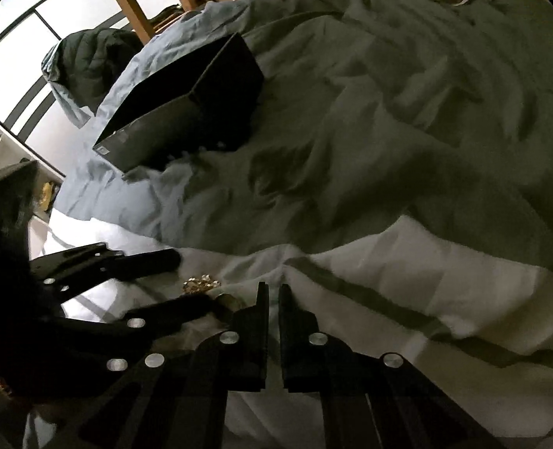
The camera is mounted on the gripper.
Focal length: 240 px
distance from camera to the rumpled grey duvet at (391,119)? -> 10 cm
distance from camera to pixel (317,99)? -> 18 cm
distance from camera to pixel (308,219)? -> 14 cm
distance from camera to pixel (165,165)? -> 22 cm
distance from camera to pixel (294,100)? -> 20 cm
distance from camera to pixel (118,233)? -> 20 cm
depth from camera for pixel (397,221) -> 10 cm
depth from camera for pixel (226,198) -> 18 cm
